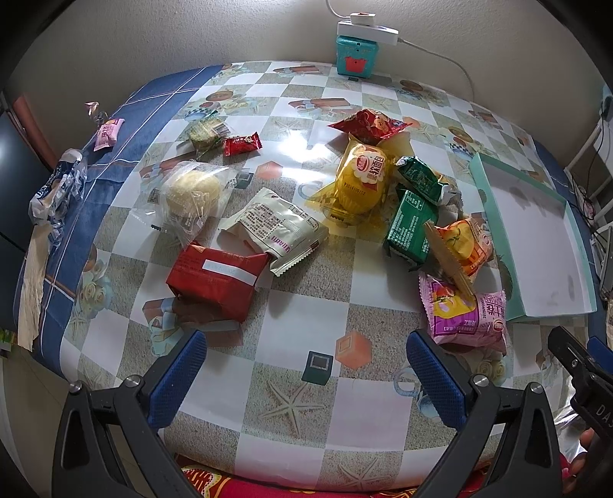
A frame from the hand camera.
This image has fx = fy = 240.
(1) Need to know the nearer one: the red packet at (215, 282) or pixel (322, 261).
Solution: It's the red packet at (215, 282).
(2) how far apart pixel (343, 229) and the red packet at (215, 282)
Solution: Best guess: 12.5 cm.
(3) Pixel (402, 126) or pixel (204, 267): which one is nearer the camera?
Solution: The nearer one is pixel (204, 267).
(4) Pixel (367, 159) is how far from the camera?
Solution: That's 20.1 cm.
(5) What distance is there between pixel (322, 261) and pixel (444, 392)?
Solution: They're about 15.2 cm apart.
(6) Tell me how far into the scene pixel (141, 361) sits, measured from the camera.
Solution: I'd say 16.3 cm.
